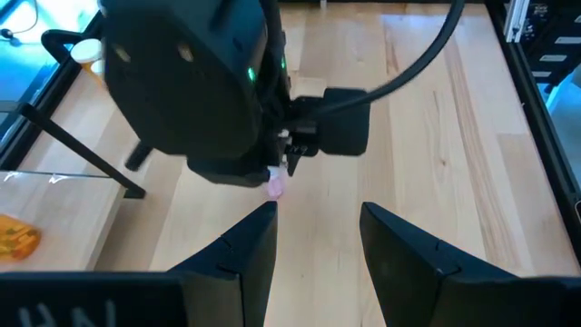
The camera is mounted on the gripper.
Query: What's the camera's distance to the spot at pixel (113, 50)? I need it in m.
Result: 0.112 m
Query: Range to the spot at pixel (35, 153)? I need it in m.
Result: 0.427 m
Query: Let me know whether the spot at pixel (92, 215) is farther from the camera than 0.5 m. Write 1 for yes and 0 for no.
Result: 0
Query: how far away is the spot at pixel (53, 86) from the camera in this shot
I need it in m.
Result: 0.474 m
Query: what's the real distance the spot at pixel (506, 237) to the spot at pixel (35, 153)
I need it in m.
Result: 0.638 m
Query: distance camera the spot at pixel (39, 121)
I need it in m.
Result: 0.235 m
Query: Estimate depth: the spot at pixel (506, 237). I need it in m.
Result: 0.333 m
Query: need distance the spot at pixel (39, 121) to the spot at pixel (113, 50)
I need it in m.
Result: 0.184 m
